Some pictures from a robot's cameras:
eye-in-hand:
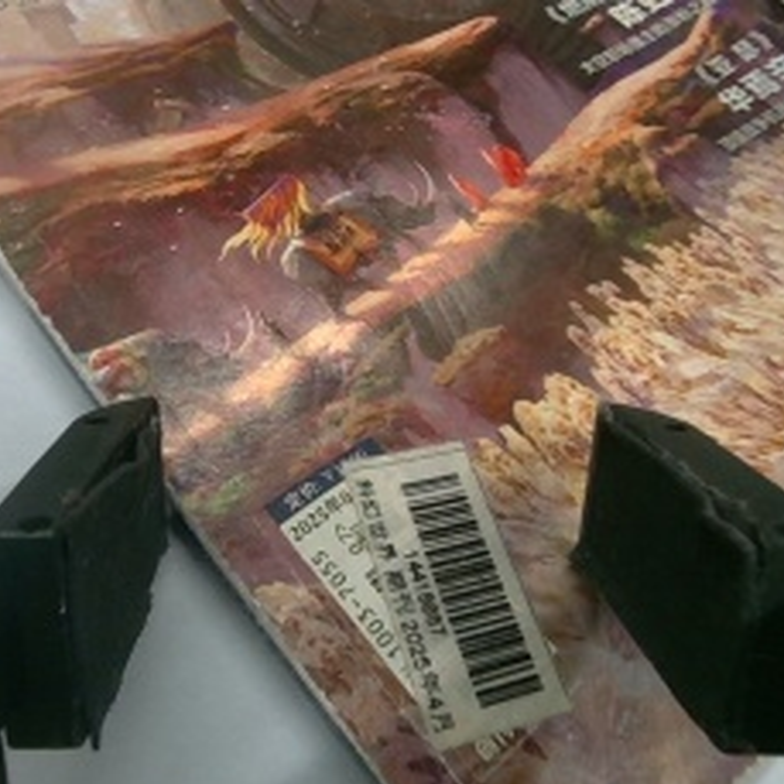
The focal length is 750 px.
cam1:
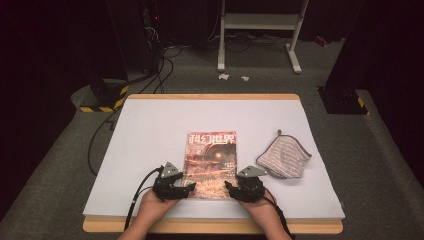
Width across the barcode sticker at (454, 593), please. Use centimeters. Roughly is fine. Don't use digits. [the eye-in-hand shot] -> two centimetres
